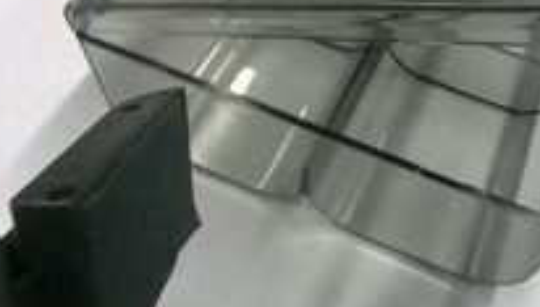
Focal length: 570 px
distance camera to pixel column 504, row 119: 17.7 centimeters
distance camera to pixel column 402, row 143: 17.4 centimeters
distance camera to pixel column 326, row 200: 15.1 centimeters
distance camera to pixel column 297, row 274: 15.5 centimeters
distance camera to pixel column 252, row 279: 15.4 centimeters
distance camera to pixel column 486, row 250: 13.2 centimeters
